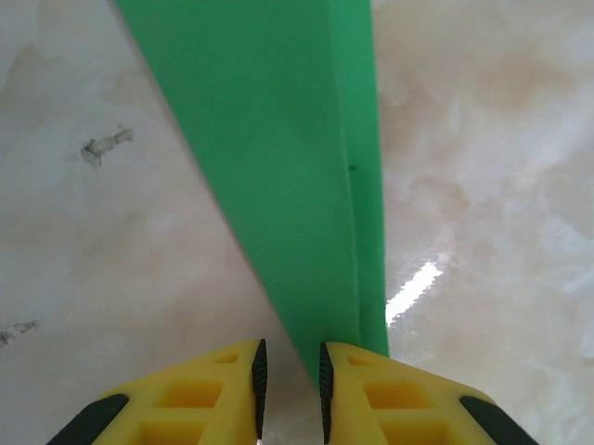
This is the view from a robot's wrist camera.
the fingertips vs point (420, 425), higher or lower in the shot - Higher
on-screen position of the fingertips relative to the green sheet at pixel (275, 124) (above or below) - Below
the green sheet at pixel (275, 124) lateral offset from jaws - Left by 5 mm
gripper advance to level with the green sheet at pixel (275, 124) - 26 mm
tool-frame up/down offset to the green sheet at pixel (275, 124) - Up by 54 mm
